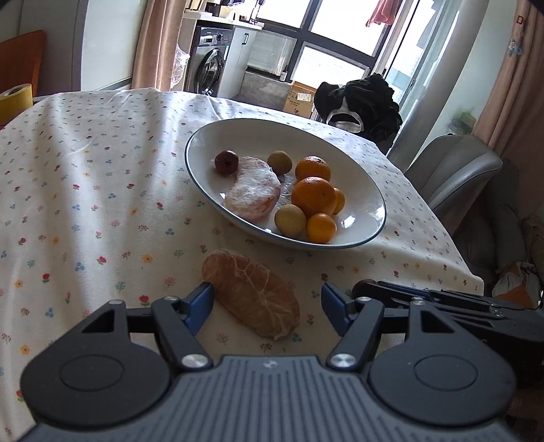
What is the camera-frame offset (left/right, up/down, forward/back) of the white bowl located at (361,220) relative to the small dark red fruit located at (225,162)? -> Right: 13.5 centimetres; down: 5.7 centimetres; forward: 0.0 centimetres
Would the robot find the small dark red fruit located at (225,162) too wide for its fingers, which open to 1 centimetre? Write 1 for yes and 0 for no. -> 1
